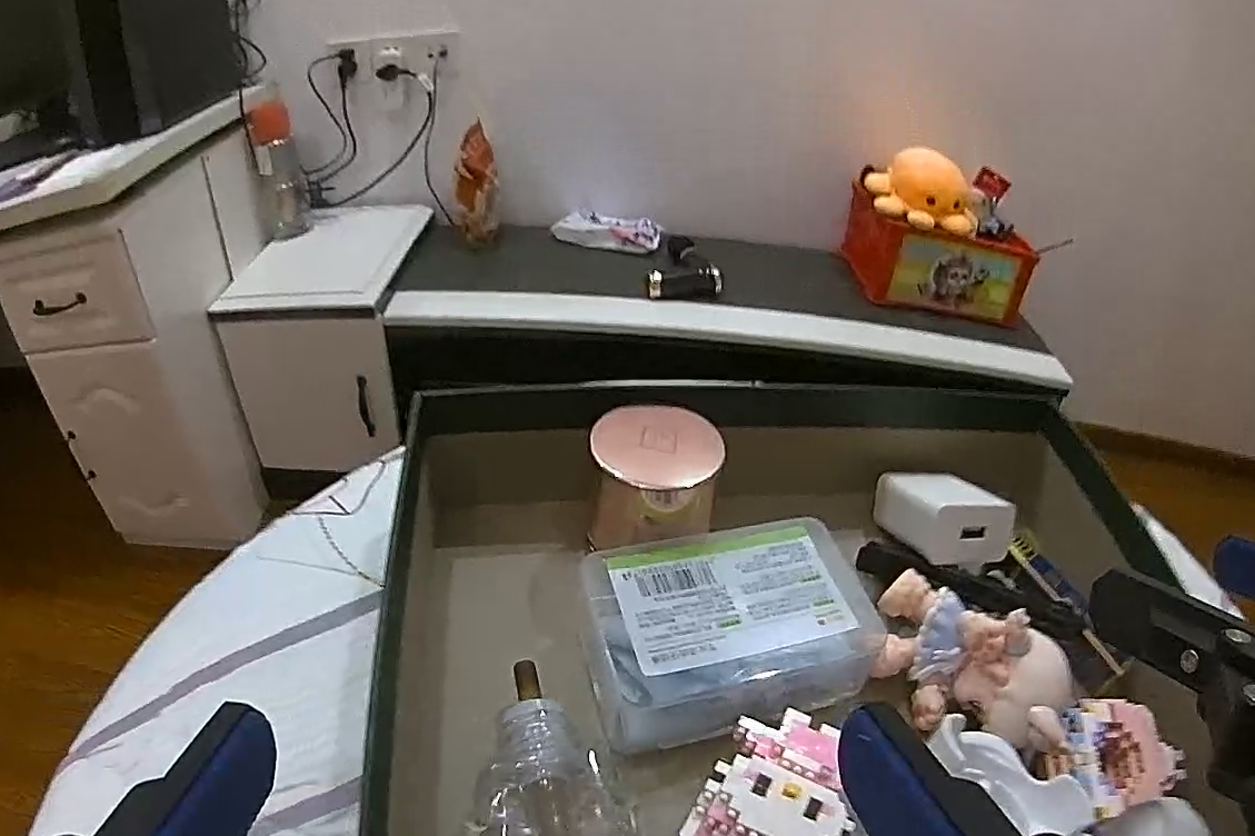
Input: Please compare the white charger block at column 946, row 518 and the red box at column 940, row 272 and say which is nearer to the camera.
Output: The white charger block is closest.
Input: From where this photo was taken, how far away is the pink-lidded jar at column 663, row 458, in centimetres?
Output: 21.9 centimetres, roughly.
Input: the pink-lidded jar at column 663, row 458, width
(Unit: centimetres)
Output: I'd estimate 3.7 centimetres.
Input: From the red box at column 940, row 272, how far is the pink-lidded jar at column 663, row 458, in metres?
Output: The distance is about 1.075 metres.
